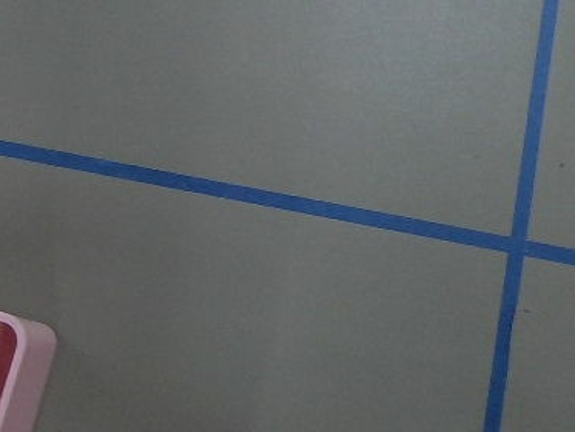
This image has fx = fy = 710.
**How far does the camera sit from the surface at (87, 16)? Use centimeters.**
46.5 centimeters

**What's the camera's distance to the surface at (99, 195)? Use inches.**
17.7 inches

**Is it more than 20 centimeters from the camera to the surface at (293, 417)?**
Yep

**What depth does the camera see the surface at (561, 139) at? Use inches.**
18.6 inches

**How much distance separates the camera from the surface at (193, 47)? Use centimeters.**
46.6 centimeters

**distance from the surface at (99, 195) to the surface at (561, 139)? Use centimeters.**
30.1 centimeters

